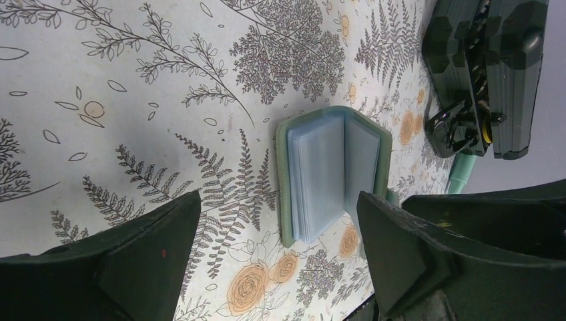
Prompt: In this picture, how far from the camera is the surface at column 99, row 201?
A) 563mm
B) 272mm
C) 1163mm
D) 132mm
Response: D)

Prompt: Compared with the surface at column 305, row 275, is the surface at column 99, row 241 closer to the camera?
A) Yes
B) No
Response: A)

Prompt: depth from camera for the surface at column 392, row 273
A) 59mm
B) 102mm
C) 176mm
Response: B)

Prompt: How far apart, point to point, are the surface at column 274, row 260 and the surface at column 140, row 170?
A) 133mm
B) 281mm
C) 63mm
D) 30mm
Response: A)

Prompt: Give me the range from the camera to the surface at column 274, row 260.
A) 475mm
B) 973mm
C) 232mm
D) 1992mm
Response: C)

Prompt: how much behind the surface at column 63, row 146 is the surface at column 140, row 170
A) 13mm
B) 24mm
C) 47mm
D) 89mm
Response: B)

